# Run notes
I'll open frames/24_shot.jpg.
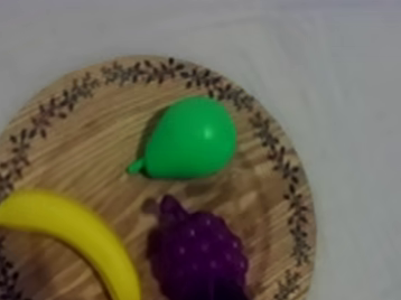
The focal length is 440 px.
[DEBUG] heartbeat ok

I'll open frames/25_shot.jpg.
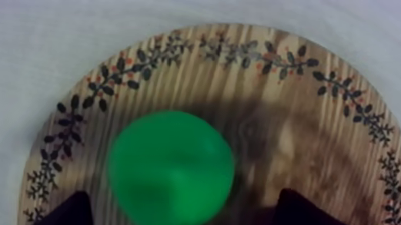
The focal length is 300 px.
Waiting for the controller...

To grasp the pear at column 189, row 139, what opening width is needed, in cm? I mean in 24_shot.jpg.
8.1 cm
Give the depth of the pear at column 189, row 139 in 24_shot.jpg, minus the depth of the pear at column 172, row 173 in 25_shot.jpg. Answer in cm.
22.2 cm
